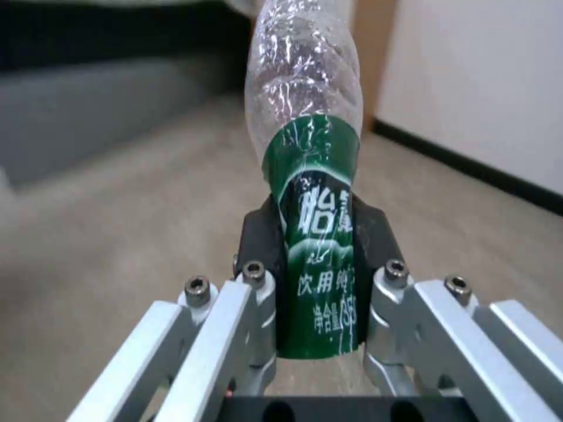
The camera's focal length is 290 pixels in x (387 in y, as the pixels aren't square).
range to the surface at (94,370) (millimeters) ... 410
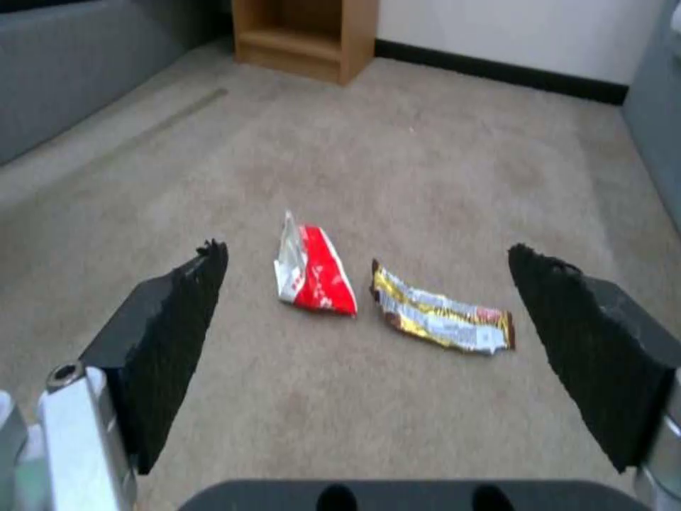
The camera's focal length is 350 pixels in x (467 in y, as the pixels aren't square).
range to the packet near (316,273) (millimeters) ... 481
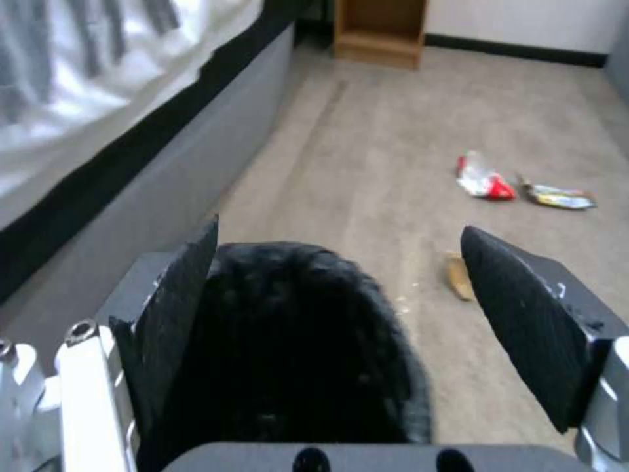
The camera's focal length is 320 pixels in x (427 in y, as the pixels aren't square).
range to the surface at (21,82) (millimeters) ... 314
